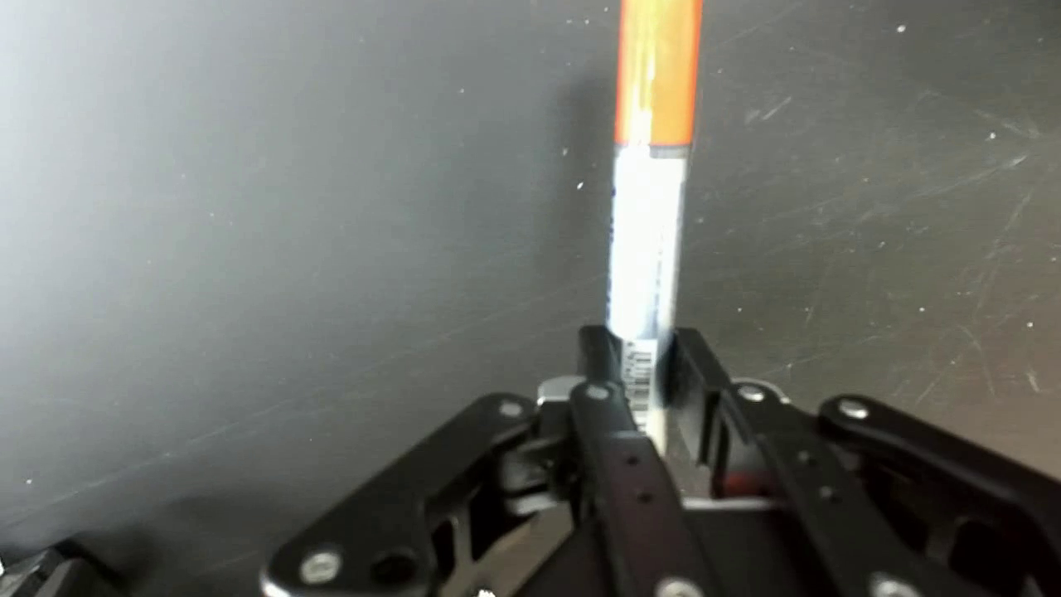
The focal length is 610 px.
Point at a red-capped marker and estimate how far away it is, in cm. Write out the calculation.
Pixel: (648, 229)
Endpoints: (612, 222), (682, 225)
Apparent span = √((682 − 612)² + (225 − 222)²) = 70 px
Real span ≈ 1.8 cm
Distance from the camera = focal length × real span / apparent span = 610 × 1.8 / 70 = 15.7 cm
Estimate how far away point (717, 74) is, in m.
0.21
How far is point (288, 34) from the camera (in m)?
0.18
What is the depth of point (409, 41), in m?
0.19
